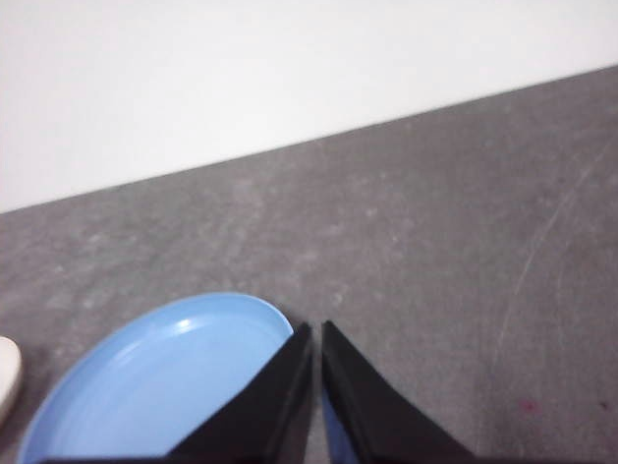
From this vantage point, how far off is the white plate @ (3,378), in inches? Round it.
~16 inches
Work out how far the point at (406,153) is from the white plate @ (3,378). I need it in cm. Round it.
~50 centimetres
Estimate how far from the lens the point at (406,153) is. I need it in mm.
~590 millimetres
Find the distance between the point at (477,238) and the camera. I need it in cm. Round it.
~39 centimetres
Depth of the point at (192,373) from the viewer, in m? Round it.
~0.35 metres
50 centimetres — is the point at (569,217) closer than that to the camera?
Yes
